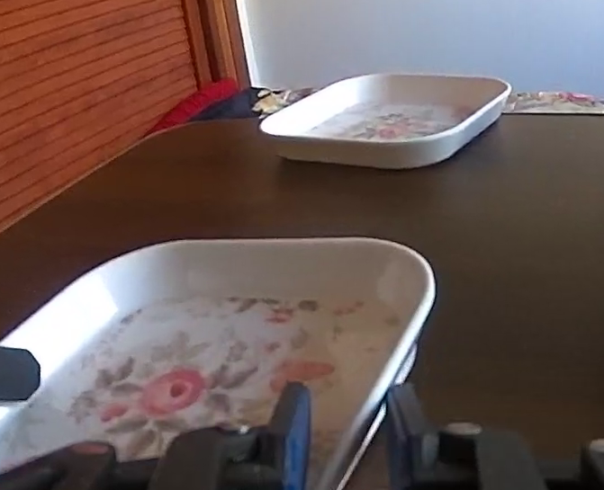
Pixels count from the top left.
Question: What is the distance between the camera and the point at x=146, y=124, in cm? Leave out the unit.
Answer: 123.6

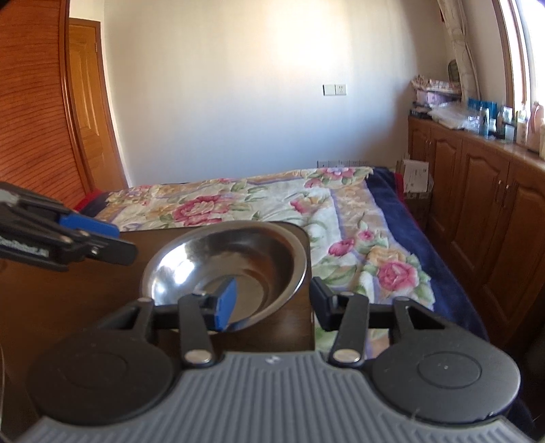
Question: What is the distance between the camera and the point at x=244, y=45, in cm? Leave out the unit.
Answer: 151.4

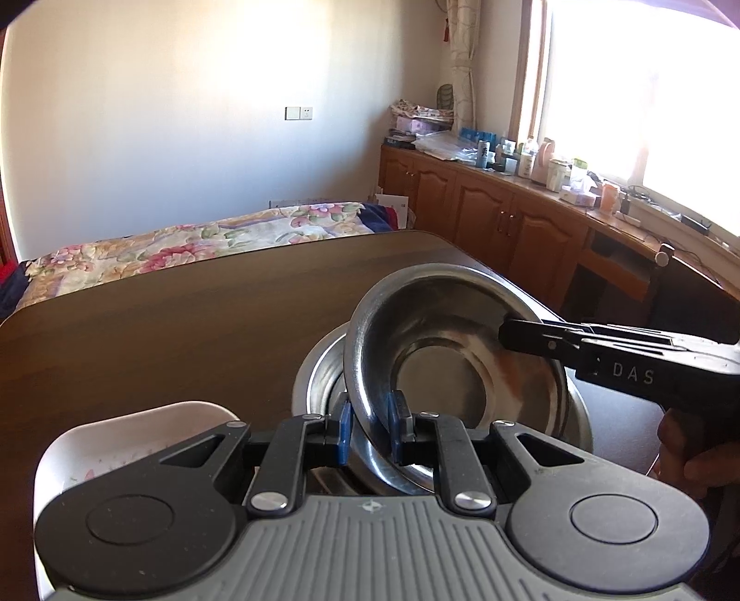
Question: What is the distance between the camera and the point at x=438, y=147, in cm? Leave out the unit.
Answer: 167.4

